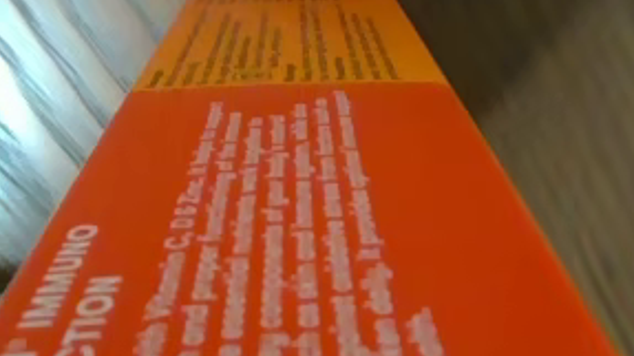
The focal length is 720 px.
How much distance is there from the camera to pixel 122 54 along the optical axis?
16.1cm

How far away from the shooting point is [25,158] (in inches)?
6.59

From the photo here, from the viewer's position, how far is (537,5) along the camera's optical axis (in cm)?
16.7

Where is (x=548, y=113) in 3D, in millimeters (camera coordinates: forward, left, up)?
(177, -56, 15)

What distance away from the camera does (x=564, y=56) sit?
0.172 metres

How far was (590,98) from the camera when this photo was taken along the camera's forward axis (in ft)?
0.580

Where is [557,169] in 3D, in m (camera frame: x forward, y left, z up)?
(0.183, -0.060, 0.002)

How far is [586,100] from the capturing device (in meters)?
0.177

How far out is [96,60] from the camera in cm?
16.1

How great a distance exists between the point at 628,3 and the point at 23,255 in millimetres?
157

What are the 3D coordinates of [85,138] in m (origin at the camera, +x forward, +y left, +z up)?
(0.167, 0.055, 0.009)

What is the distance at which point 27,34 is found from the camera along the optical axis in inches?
6.19

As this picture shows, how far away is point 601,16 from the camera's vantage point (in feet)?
0.556
